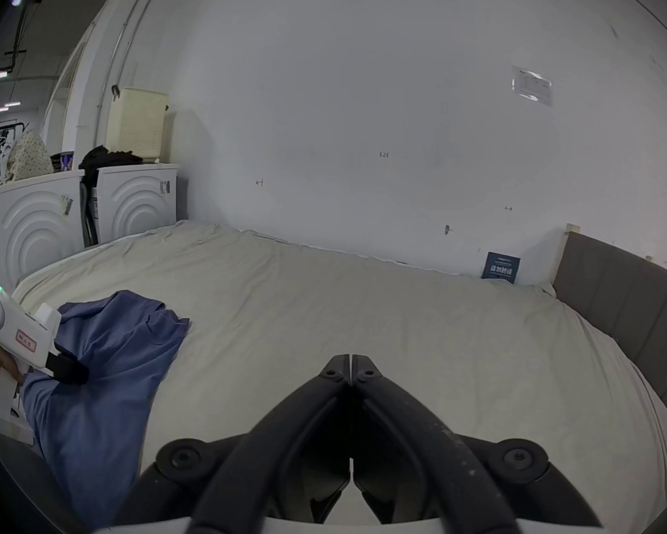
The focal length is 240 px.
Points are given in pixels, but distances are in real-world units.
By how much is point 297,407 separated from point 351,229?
1.093m

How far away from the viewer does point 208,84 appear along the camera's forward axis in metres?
1.135

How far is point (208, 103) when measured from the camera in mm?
1176

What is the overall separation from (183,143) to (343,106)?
45.51 inches

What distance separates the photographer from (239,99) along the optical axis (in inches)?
43.52

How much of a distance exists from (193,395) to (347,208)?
38.60 inches

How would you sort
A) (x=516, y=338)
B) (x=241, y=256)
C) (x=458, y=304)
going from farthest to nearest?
(x=241, y=256) > (x=458, y=304) > (x=516, y=338)

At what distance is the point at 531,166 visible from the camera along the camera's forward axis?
77.2 cm

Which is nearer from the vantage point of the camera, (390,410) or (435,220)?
(390,410)

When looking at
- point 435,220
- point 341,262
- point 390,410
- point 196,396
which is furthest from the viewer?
point 435,220

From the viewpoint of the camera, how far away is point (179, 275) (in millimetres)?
641

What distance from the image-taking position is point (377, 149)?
38.71 inches

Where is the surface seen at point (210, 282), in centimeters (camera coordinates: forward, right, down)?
(63.5, -35.1, 4.8)

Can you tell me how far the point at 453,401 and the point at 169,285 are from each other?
721mm

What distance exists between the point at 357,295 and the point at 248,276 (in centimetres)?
32.8

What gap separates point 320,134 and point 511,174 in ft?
3.006

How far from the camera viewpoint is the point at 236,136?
118.1cm

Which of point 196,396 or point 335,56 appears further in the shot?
point 335,56

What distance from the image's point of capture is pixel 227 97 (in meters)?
1.125

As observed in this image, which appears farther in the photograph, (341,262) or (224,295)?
(341,262)

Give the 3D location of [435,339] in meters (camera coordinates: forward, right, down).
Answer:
(0.496, 0.227, 0.167)

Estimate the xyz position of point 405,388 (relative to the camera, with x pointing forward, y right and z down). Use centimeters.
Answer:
(36.8, 11.8, 21.0)

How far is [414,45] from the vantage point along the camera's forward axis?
753 millimetres
